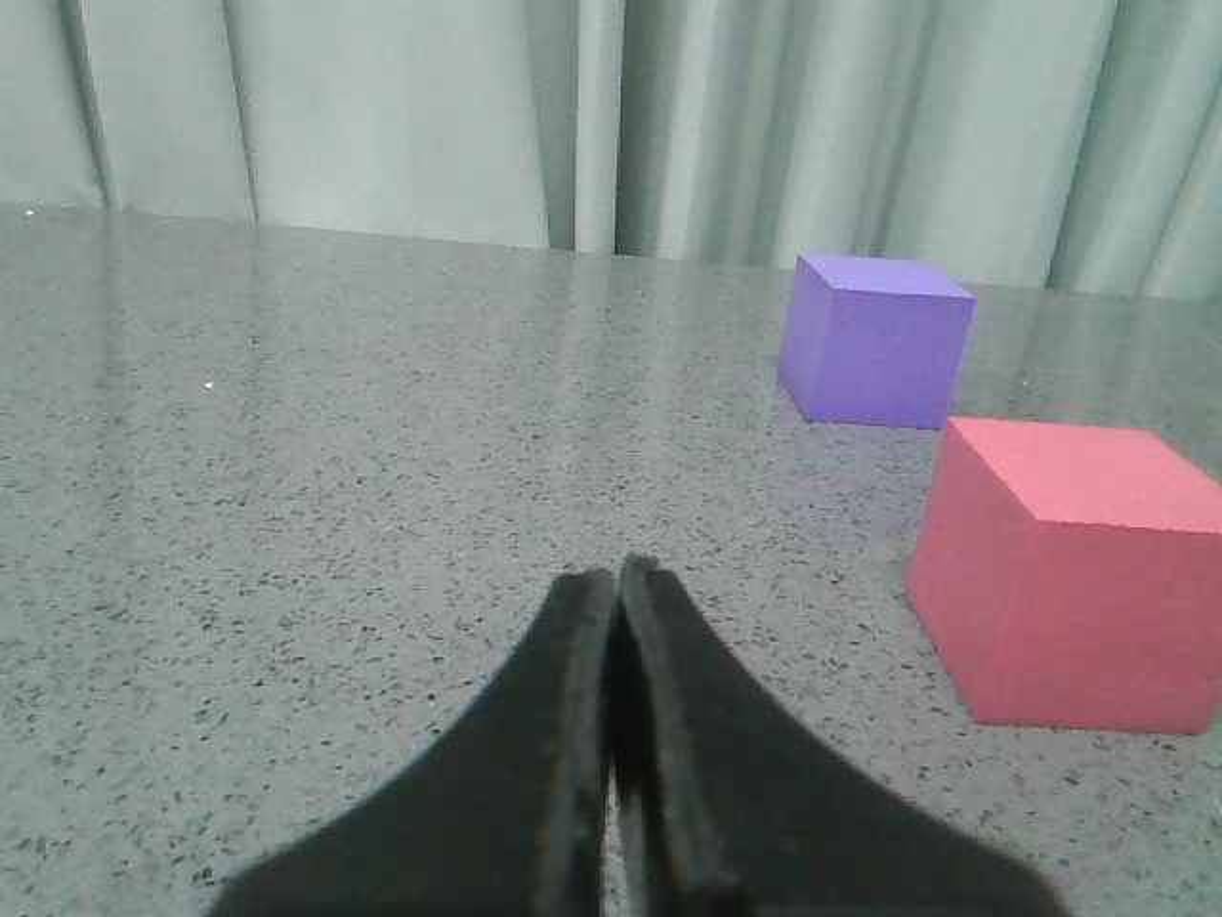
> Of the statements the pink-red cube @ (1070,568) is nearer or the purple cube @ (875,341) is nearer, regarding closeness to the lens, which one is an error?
The purple cube is nearer.
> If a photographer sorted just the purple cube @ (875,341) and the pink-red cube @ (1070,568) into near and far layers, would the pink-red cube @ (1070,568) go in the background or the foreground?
The foreground.
